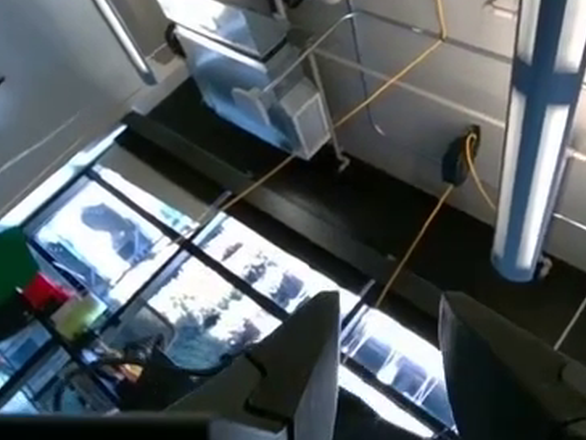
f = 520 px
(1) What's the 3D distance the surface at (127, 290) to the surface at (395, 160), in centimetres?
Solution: ~221.3 centimetres
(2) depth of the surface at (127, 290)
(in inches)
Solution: ~157.4 inches
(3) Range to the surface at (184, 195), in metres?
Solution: ~4.351 metres
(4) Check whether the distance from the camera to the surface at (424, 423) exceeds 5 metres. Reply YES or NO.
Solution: NO
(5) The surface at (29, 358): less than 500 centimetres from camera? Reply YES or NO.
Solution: YES
